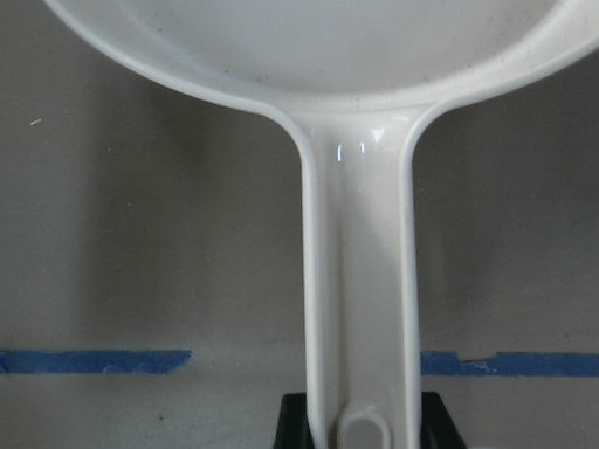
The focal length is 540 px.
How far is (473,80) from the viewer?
0.660 ft

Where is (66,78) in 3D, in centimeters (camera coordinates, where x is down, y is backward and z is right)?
(-6.1, -23.0, -9.7)

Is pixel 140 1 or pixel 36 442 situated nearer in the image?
pixel 140 1

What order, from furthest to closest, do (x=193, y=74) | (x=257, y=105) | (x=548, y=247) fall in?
(x=548, y=247) > (x=193, y=74) > (x=257, y=105)

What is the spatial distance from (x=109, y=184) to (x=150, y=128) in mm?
29

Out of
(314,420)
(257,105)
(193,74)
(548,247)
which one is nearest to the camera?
(314,420)

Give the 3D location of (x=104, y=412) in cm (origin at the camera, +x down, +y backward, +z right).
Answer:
(8.1, -23.8, -8.4)

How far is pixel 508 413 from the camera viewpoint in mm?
229

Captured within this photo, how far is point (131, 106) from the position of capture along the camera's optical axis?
230mm

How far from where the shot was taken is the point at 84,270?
0.771ft

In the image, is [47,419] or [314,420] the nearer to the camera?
[314,420]

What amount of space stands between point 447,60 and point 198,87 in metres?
0.099

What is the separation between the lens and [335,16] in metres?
0.220

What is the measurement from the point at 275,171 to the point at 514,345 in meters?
0.125

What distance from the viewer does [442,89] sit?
0.200 m

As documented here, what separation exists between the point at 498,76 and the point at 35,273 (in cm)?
20.3

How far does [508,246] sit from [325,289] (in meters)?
0.104

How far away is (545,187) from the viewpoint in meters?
0.222

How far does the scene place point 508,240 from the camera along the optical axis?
0.225m

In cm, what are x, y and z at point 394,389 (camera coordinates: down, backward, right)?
(4.7, -15.2, 2.7)

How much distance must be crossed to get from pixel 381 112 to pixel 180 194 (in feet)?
0.326

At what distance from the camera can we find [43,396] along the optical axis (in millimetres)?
239

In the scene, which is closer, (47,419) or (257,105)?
(257,105)
